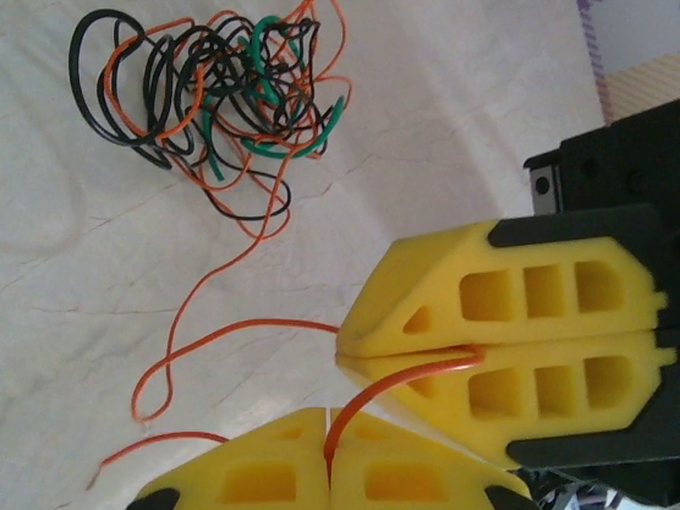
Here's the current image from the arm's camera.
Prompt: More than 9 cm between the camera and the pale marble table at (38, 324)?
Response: Yes

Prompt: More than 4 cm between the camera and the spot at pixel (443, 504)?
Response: Yes

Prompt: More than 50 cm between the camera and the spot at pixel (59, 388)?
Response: No

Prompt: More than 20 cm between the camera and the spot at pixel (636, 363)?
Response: No

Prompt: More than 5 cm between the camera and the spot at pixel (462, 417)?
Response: Yes

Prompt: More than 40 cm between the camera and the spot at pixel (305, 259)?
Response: No

